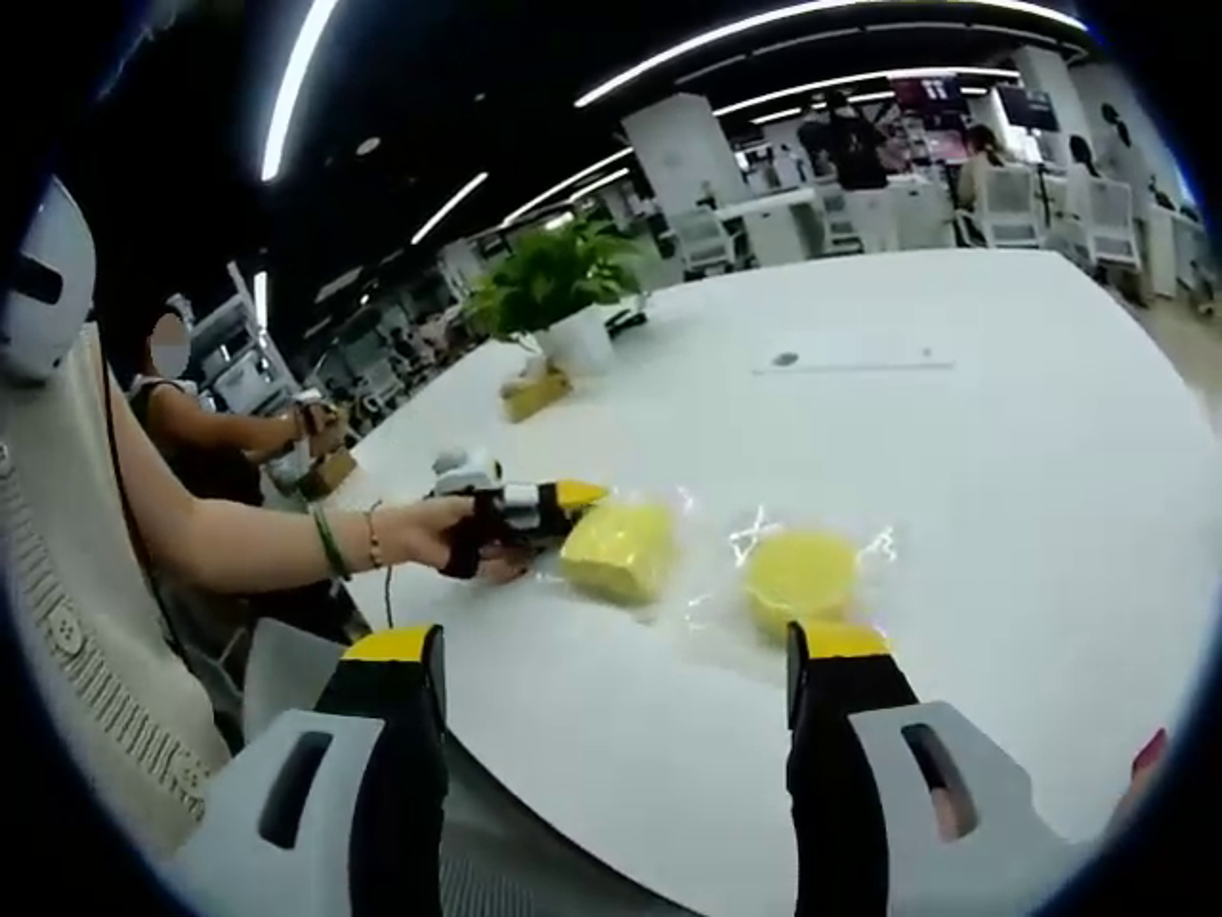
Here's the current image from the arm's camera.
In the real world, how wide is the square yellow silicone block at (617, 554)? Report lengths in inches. 3.6 in.
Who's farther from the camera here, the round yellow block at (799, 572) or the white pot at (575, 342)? The white pot.
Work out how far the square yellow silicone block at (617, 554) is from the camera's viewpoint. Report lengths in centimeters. 31.9 cm.
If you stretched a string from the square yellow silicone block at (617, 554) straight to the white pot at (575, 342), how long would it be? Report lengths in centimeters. 55.5 cm.
